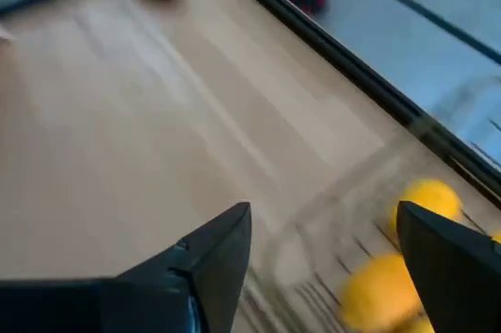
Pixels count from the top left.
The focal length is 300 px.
Query: Lateral shift needed to align the end effector with the lemons at (384,286) in mm?
Result: 60 millimeters to the right or so.
Query: What is the depth gap between the gripper fingertips and the lemons at (384,286), along the approach direction only in mm?
Result: It's 91 millimeters.
Query: Find how much the lemons at (384,286) is above or below the end effector axis, per the wrist camera. (Unit: mm)
Result: It's 117 millimeters down.
